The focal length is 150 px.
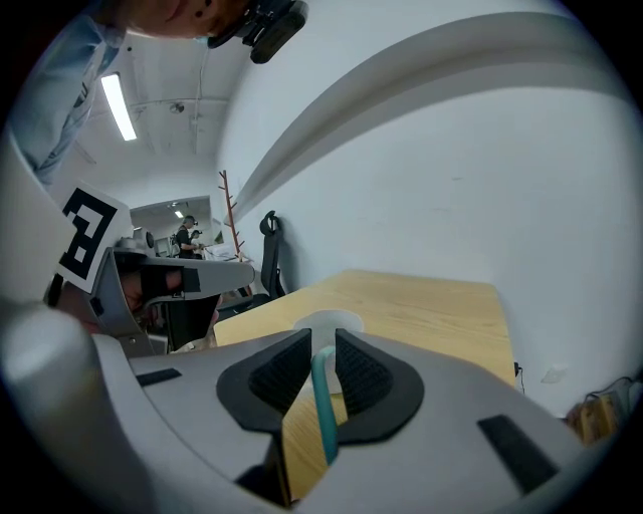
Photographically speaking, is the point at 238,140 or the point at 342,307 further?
the point at 238,140

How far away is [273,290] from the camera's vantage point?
103.7 centimetres

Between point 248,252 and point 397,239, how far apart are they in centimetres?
209.7

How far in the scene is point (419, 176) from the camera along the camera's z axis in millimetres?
426

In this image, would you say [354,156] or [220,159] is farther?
[220,159]

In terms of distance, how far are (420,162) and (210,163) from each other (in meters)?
3.788

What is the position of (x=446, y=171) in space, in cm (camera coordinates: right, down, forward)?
(38.6, -26.8, 35.8)

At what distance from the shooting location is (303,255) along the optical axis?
1.050 metres

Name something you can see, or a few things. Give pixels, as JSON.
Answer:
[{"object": "cup", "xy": [327, 324]}, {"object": "straw", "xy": [322, 397]}]

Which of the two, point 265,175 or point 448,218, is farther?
point 265,175

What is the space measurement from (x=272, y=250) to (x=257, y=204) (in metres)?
0.752

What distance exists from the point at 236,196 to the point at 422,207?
1.735m

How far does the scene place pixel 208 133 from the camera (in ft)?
6.019

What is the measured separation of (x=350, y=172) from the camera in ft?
2.028

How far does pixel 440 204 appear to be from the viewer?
403 mm

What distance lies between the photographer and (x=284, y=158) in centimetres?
91.1

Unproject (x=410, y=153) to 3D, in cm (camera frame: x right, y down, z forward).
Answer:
(30.2, -35.8, 42.1)

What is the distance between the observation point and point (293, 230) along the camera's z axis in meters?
1.065
